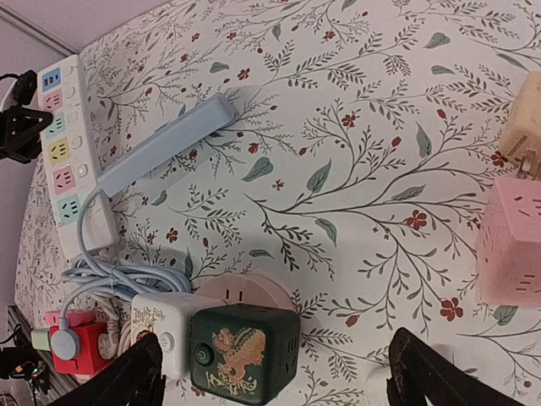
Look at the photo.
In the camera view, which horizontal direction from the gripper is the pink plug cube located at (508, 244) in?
Right
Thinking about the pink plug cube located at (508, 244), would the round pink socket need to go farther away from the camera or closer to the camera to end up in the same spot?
Closer
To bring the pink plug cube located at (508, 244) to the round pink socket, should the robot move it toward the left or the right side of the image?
Left
